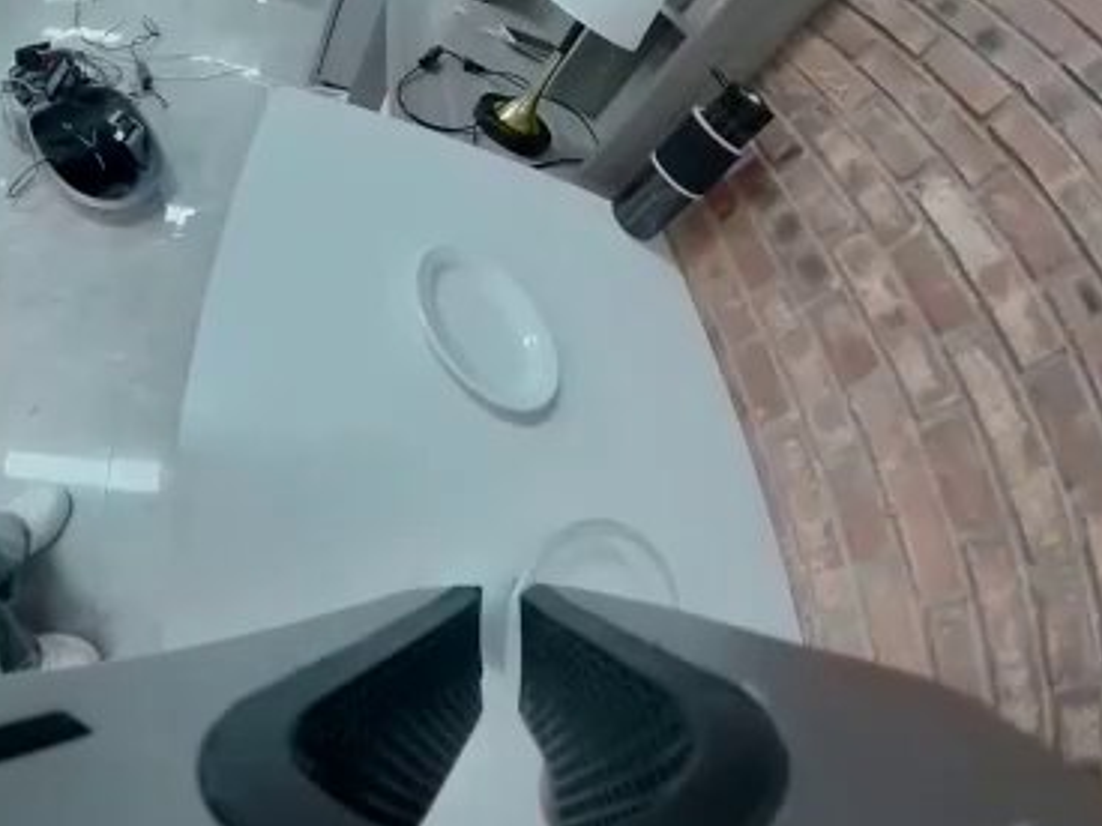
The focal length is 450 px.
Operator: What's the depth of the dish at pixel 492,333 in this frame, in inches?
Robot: Roughly 16 in.
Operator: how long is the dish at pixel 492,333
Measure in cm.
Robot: Roughly 18 cm.
